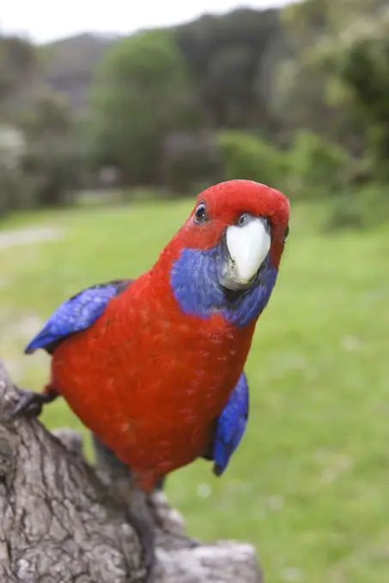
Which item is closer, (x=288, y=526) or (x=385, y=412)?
(x=288, y=526)

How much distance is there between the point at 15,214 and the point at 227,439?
38.5 ft

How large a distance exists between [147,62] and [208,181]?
435cm

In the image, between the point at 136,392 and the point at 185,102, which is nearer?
the point at 136,392

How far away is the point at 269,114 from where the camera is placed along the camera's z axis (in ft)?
52.7

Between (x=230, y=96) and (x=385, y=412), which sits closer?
(x=385, y=412)

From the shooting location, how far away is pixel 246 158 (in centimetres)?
1064

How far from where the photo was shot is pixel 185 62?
1695 centimetres

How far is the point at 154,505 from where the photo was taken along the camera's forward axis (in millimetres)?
1513

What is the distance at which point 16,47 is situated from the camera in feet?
47.3

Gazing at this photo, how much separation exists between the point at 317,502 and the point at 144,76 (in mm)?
15613

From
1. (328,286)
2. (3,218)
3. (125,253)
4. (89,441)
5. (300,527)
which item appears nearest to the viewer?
(300,527)

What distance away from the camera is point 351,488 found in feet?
8.16

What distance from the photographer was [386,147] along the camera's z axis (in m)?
8.11

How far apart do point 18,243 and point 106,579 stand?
756 cm

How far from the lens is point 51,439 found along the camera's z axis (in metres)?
1.21

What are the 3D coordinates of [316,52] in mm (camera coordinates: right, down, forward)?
(1671, -3278, 8039)

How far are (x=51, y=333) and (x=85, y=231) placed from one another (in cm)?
772

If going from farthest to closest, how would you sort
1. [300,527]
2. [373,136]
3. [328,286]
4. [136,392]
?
[373,136]
[328,286]
[300,527]
[136,392]

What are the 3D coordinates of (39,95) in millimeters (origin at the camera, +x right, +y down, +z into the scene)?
(-3894, -4943, 14773)

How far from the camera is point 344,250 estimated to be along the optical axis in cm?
611

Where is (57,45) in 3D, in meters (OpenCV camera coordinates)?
(-4.10, -7.36, 17.48)

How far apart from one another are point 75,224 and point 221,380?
9.18m
